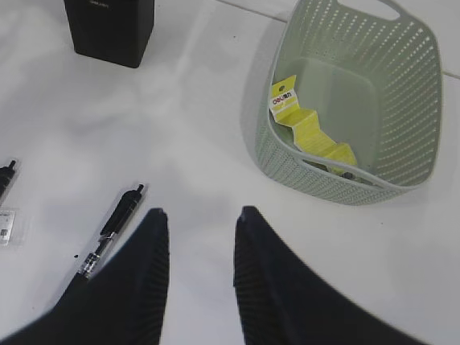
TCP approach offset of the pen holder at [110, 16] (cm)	29.9
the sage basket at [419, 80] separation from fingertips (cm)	37.8
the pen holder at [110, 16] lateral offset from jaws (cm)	8.1 to the left
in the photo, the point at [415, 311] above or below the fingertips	below
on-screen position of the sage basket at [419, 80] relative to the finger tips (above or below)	above
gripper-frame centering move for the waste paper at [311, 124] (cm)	12.5 to the right, 9.1 down
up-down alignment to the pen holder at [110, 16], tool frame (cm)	2.1 up
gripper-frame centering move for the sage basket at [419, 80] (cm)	23.3 to the right, 4.4 down
